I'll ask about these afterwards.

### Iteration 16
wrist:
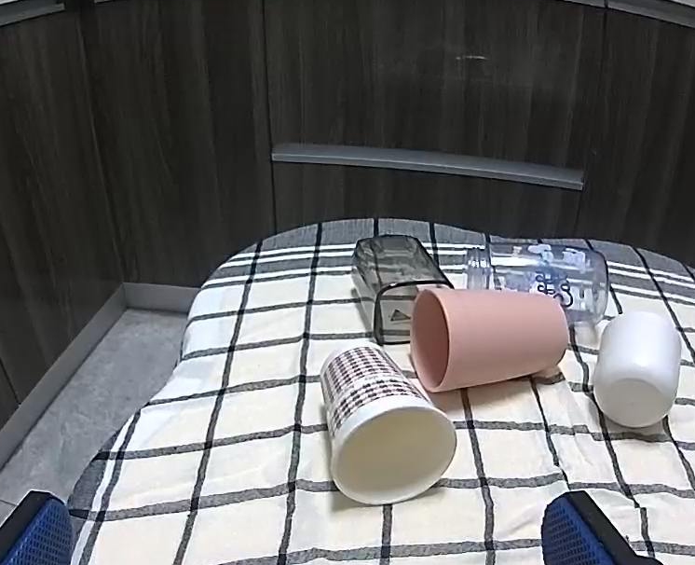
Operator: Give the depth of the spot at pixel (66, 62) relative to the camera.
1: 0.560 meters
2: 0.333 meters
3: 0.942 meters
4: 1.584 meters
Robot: 3: 0.942 meters
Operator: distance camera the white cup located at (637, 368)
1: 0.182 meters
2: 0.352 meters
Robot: 2: 0.352 meters

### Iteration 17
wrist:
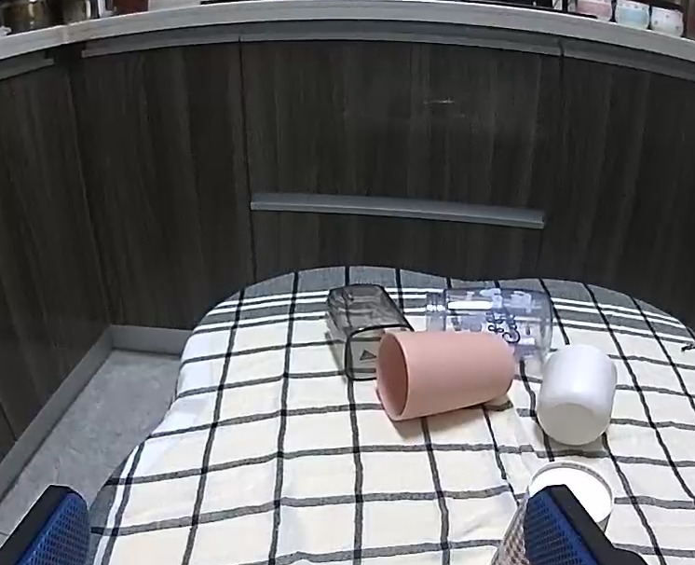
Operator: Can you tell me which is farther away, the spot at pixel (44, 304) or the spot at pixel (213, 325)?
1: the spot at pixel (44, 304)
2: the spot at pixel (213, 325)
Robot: 1: the spot at pixel (44, 304)
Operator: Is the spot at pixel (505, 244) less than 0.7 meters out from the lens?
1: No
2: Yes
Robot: 1: No
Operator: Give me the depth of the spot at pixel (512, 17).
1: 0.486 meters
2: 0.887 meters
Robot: 2: 0.887 meters
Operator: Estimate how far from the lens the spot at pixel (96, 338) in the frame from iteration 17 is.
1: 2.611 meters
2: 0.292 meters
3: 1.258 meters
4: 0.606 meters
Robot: 3: 1.258 meters
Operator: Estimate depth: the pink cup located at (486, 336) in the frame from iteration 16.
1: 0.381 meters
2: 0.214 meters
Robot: 1: 0.381 meters
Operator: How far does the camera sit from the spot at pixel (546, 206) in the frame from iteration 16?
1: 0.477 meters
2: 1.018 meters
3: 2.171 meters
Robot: 2: 1.018 meters
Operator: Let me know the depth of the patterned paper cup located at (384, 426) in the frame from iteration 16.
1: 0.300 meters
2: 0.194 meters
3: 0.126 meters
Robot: 1: 0.300 meters
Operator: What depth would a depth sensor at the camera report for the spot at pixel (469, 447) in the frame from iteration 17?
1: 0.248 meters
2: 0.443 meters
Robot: 2: 0.443 meters
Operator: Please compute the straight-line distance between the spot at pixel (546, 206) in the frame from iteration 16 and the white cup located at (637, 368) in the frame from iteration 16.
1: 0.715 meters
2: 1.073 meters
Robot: 1: 0.715 meters
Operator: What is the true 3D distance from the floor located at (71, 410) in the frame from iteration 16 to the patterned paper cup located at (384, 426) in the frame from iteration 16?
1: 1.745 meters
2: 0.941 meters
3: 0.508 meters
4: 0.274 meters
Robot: 2: 0.941 meters
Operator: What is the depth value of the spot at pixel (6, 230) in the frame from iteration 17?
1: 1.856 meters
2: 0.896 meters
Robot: 2: 0.896 meters
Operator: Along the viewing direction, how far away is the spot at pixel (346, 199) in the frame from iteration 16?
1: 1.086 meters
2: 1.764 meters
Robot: 1: 1.086 meters
